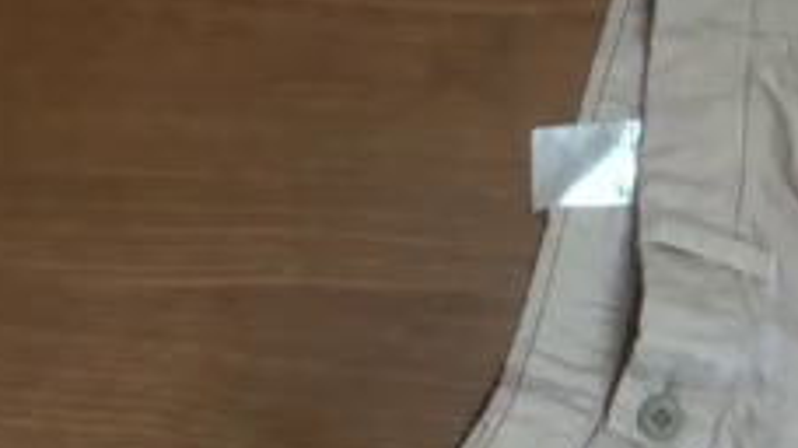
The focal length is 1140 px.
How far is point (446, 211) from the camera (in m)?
0.457
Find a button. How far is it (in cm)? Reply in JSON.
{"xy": [663, 414], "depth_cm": 43.6}
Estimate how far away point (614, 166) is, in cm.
45.9
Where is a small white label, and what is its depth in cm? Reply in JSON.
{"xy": [586, 152], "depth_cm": 46.1}
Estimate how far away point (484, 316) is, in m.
0.447
